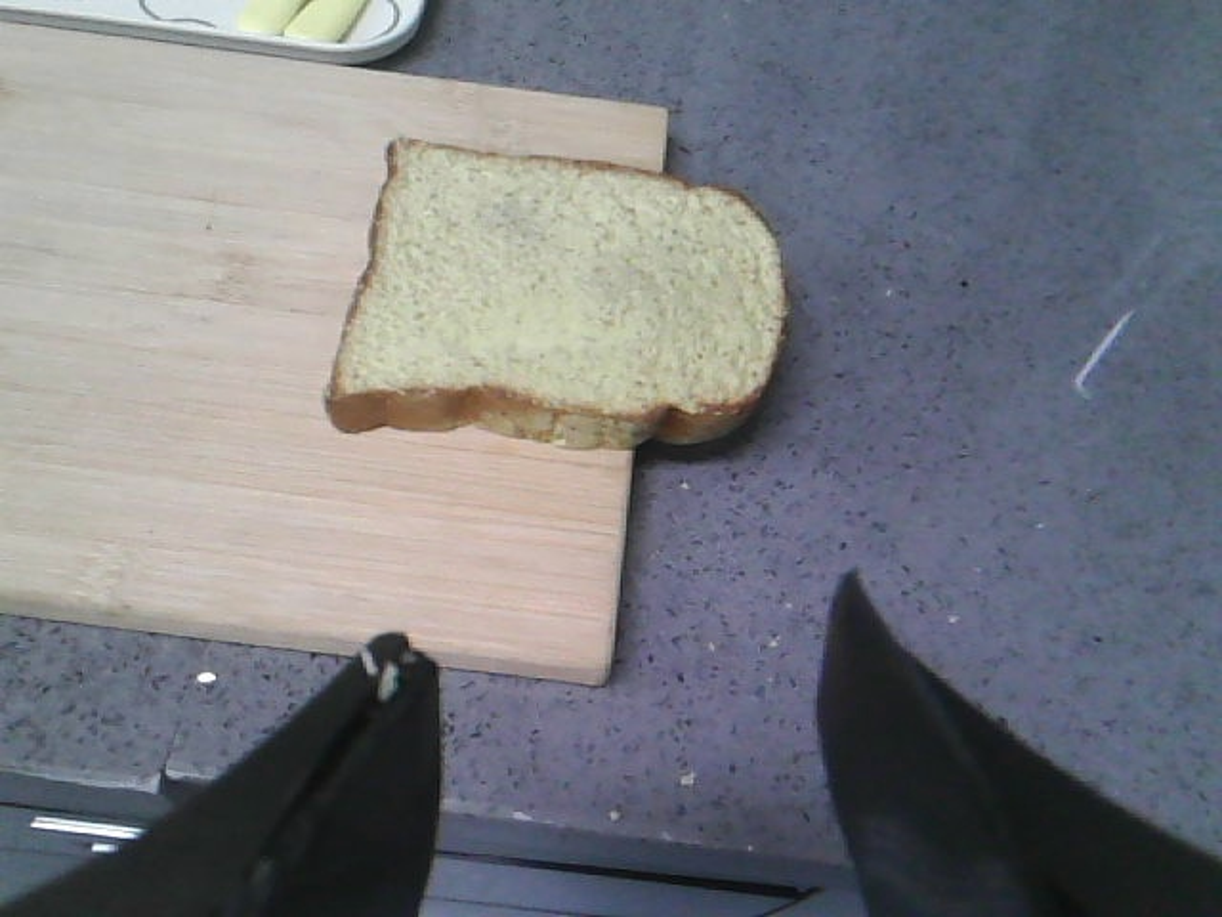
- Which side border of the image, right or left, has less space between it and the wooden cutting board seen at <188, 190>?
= left
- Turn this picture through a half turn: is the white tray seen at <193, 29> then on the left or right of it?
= right
